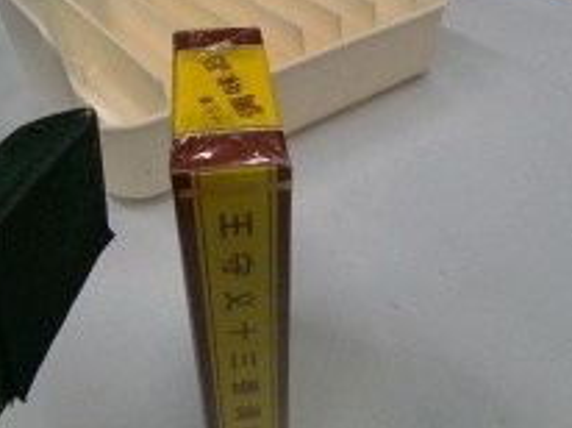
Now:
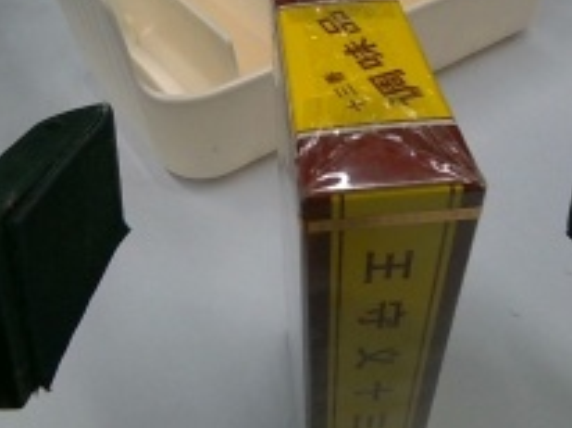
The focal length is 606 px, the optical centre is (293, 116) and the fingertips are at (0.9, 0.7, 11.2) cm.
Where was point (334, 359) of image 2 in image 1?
[209, 303]
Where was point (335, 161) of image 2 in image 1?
[195, 151]
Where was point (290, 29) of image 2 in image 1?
[182, 67]
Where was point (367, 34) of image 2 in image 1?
[235, 71]
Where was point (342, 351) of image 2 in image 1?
[214, 295]
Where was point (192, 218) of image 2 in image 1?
[128, 232]
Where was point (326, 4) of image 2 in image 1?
[210, 49]
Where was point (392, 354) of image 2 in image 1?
[251, 297]
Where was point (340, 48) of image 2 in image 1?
[214, 80]
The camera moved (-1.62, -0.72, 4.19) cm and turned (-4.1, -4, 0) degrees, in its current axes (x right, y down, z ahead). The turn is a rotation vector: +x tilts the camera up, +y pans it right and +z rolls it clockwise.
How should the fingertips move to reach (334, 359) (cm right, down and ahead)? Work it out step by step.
Match in image 1: (209, 303)
Lens distortion: small
Without the rotation = (209, 303) rotated by (4.1, 4, 0) degrees = (253, 255)
Parallax in y = 255 - 359 = -104 px
Pixels from centre = 255 - 116 = 139 px
Depth = (focal length * move down - pixels from centre * move ahead) / parallax = (606 * (-0.72) - 139 * 4.19) / (-104) = (-436.32 - 582.41) / (-104) = -1018.73 / (-104) = 9.8 cm
Right of the camera = (x - centre x) * depth / focal length = (334 - 293) * 9.8 / 606 = 0.7 cm
Down from the camera = (y - centre y) * depth / focal length = (359 - 116) * 9.8 / 606 = 3.9 cm
From the fingertips = (right, down, depth) - fingertips = (0.7, 3.9, 9.8) - (0.9, 0.7, 11.2) = (-0.2, 3.2, -1.4) cm
Between the fingers? no
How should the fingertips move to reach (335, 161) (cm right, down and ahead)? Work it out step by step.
Match in image 1: (195, 151)
Lens distortion: small
Without the rotation = (195, 151) rotated by (4.1, 4, 0) degrees = (238, 107)
Parallax in x = 238 - 335 = -97 px
Pixels from centre = 238 - 293 = -55 px
Depth = (focal length * move right - pixels from centre * move ahead) / parallax = (606 * (-1.62) - (-55) * 4.19) / (-97) = (-981.72 - (-230.45)) / (-97) = -751.27 / (-97) = 7.7 cm
Right of the camera = (x - centre x) * depth / focal length = (335 - 293) * 7.7 / 606 = 0.5 cm
Down from the camera = (y - centre y) * depth / focal length = (161 - 116) * 7.7 / 606 = 0.6 cm
From the fingertips = (right, down, depth) - fingertips = (0.5, 0.6, 7.7) - (0.9, 0.7, 11.2) = (-0.4, -0.1, -3.5) cm
Between the fingers? maybe
